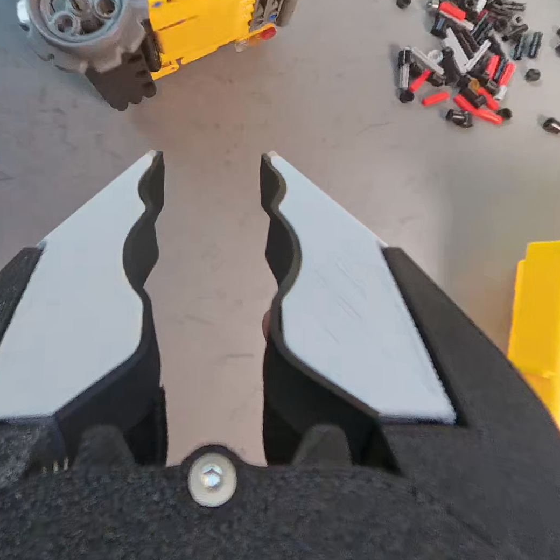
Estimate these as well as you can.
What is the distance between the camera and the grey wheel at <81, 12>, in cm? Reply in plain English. From the viewpoint of this photo, the grey wheel at <81, 12> is 11.0 centimeters away.
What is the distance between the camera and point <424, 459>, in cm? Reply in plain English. From the viewpoint of this photo, point <424, 459> is 6.6 centimeters away.
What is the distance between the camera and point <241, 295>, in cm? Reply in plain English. From the viewpoint of this photo, point <241, 295> is 24.1 centimeters away.
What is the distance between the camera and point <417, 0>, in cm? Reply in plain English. From the viewpoint of this photo, point <417, 0> is 25.1 centimeters away.
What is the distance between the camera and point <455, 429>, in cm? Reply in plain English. From the viewpoint of this photo, point <455, 429> is 7.1 centimeters away.
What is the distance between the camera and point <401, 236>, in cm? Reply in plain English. From the viewpoint of this photo, point <401, 236> is 26.3 centimeters away.
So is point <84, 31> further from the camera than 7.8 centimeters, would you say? yes
